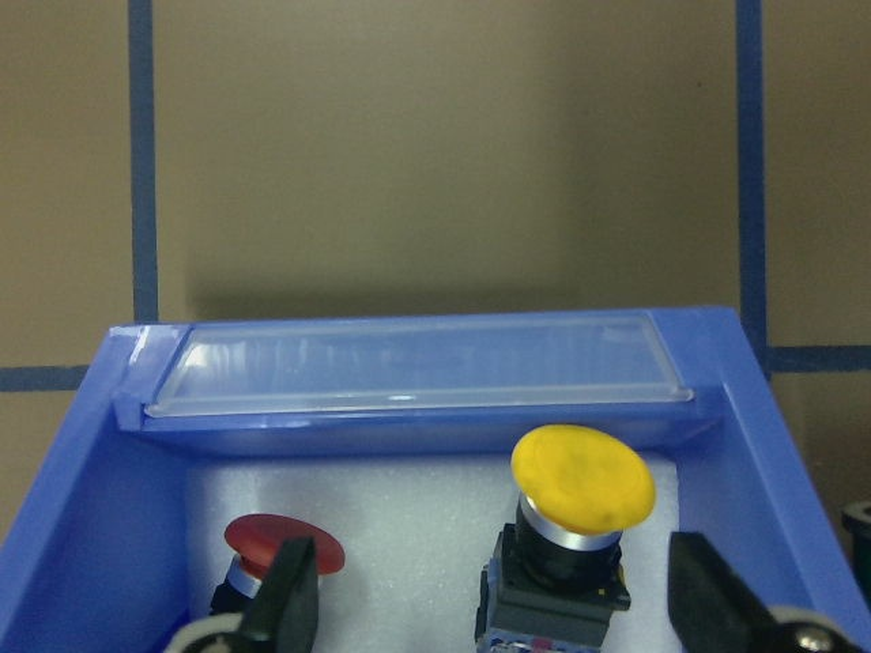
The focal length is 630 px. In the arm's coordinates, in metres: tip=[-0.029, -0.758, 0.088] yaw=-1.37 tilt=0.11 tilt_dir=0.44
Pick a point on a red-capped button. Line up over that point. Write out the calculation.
Red-capped button: at (255, 536)
Going straight down, the gripper lands at: (479, 491)
Gap right in the image ≈ -0.068 m
Gap up in the image ≈ -0.005 m
Image right, in the arm's axes = (cos(yaw), sin(yaw)) = (cos(-1.37), sin(-1.37)) = (0.199, -0.980)
Image up, in the arm's axes = (-sin(yaw), cos(yaw)) = (0.980, 0.199)
Move = gap right × image right + gap up × image up = -0.068 × (0.199, -0.980) + (-0.005) × (0.980, 0.199) = (-0.018, 0.066) m
Goal = tip + move = (-0.029, -0.758) + (-0.018, 0.066) = (-0.047, -0.692) m
Distance to move = √((-0.018)² + 0.066²) = 0.068 m
Lined up before the move (within 0.02 m)? 0.068 ≥ 0.02, so no
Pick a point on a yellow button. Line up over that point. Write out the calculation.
Yellow button: at (585, 482)
Going straight down, the gripper lands at: (479, 491)
Gap right in the image ≈ 0.026 m
Gap up in the image ≈ 0.017 m
Image right, in the arm's axes = (cos(yaw), sin(yaw)) = (cos(-1.37), sin(-1.37)) = (0.199, -0.980)
Image up, in the arm's axes = (-sin(yaw), cos(yaw)) = (0.980, 0.199)
Move = gap right × image right + gap up × image up = 0.026 × (0.199, -0.980) + 0.017 × (0.980, 0.199) = (0.022, -0.022) m
Goal = tip + move = (-0.029, -0.758) + (0.022, -0.022) = (-0.007, -0.780) m
Distance to move = √(0.022² + (-0.022)²) = 0.031 m
Lined up before the move (within 0.02 m)? 0.031 ≥ 0.02, so no
